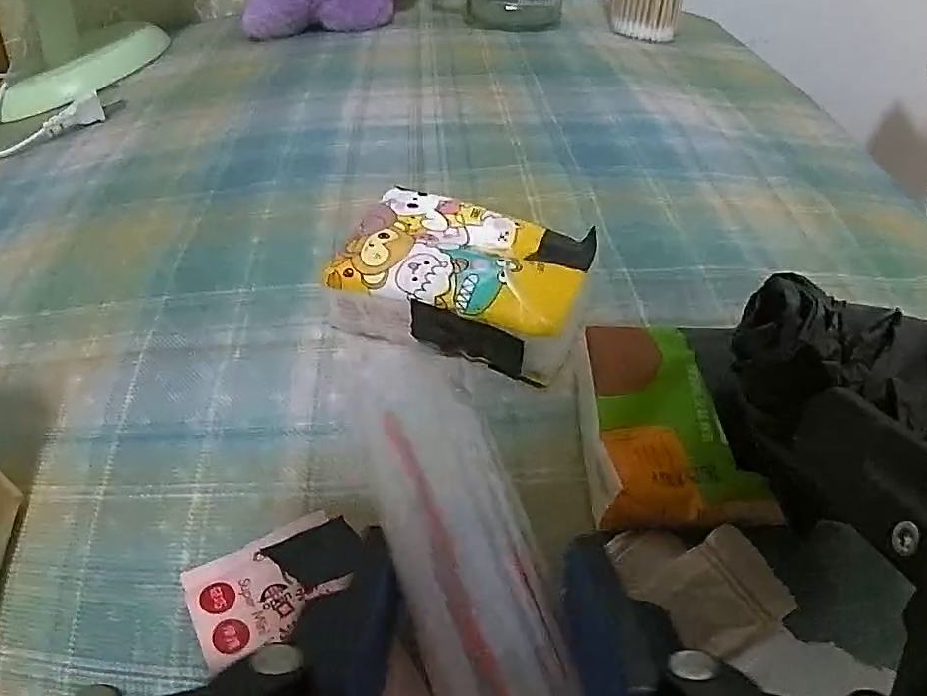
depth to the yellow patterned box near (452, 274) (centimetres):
17
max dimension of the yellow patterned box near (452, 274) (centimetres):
7
